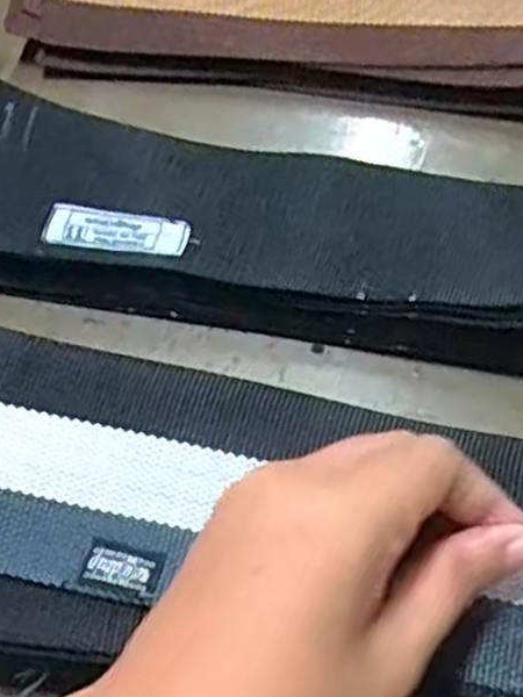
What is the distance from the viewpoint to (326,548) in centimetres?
20.3

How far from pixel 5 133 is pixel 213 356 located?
13.5 cm

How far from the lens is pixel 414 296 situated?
34.3cm

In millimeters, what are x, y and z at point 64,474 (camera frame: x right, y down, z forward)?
(-63, 41, 294)

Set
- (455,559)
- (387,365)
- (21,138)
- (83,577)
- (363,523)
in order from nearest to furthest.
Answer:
(363,523)
(455,559)
(83,577)
(387,365)
(21,138)

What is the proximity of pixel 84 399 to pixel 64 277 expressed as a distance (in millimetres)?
100

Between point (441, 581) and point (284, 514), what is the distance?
0.050 metres

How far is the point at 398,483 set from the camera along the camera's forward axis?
0.706 feet

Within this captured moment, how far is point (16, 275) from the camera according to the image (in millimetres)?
386

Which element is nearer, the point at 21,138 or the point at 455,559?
the point at 455,559

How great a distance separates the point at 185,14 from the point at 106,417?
0.252 meters

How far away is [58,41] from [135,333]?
17.4 centimetres

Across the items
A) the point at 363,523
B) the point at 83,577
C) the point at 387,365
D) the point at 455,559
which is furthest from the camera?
the point at 387,365

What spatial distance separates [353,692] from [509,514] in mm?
69

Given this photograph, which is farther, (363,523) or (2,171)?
(2,171)

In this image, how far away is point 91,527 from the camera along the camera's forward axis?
27.5 cm

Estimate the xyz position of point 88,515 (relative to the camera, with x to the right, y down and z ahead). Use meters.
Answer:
(-0.052, 0.051, 0.277)

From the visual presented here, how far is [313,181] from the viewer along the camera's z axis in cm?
38.1

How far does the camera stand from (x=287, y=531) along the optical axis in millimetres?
206

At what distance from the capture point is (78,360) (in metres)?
0.298

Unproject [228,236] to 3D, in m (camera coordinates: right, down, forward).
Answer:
(-0.013, -0.046, 0.374)

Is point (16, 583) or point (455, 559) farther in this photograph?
point (16, 583)

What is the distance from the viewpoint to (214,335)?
0.380 meters
